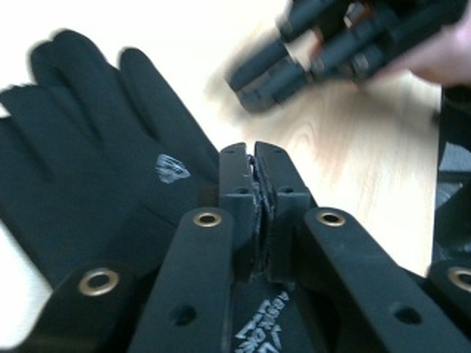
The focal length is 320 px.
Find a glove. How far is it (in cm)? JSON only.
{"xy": [90, 168], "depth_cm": 15.8}
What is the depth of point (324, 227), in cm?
7.3
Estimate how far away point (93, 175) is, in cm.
15.7
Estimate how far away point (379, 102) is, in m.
0.291
